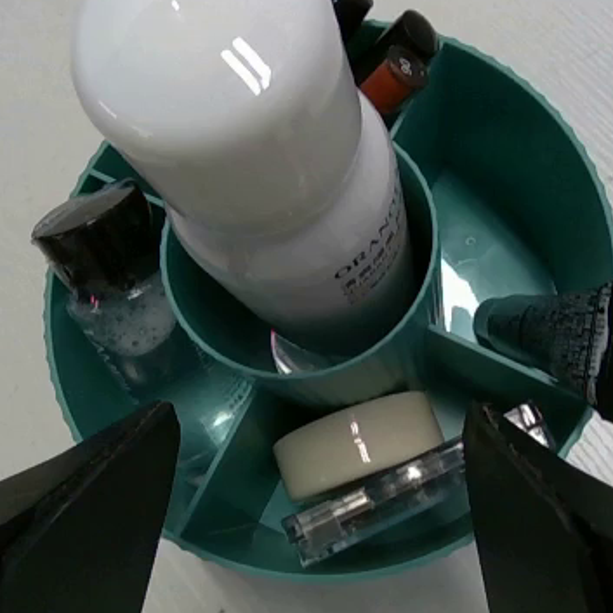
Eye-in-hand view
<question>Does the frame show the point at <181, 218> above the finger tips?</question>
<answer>yes</answer>
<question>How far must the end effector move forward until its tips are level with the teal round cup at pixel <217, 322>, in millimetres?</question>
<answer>25 millimetres</answer>
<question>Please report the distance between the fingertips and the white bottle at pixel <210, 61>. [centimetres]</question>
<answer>8.5 centimetres</answer>
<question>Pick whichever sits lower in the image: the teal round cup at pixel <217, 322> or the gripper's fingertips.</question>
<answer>the gripper's fingertips</answer>
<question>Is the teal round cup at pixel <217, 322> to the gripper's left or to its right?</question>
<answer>left</answer>
